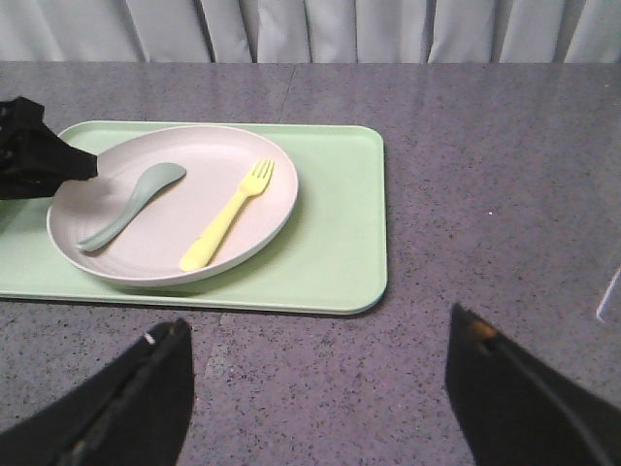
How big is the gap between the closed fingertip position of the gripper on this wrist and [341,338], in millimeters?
245

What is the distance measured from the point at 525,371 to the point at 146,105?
640mm

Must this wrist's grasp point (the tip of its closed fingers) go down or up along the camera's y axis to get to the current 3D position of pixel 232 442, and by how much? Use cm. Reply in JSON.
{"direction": "down", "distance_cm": 10.6}

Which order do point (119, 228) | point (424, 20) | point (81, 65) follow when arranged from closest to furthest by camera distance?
1. point (119, 228)
2. point (424, 20)
3. point (81, 65)

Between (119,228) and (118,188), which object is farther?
(118,188)

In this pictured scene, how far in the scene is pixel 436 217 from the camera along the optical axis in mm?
449

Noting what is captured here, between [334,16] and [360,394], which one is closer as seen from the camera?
[360,394]

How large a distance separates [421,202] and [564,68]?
0.368m

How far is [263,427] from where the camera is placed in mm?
308

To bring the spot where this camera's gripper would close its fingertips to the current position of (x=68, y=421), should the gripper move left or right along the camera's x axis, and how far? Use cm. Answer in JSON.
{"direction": "left", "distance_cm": 3.9}

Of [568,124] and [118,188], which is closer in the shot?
[118,188]

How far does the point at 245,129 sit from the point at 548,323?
0.380 meters

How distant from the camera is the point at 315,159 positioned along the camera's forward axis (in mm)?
525

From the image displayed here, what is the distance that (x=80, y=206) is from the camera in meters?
0.456

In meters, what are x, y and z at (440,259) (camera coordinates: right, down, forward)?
(0.113, 0.032, 0.409)

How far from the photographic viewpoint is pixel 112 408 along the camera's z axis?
0.077m

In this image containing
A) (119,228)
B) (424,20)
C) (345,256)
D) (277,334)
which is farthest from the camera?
(424,20)

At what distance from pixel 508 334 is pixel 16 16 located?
2.629 feet

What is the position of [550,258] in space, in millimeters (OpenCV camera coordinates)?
(204, 31, 404)

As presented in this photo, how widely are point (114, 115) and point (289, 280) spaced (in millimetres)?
378

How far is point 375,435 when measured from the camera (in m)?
0.301

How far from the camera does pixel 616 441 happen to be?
64 mm

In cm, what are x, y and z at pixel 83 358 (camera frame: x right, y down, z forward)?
(-16.3, 10.0, 35.2)

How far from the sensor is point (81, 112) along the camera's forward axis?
2.088 feet

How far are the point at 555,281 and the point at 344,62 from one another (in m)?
0.459

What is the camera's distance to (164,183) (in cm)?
47.9

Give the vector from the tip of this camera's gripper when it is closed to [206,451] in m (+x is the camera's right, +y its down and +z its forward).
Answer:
(-0.066, 0.111, 0.182)
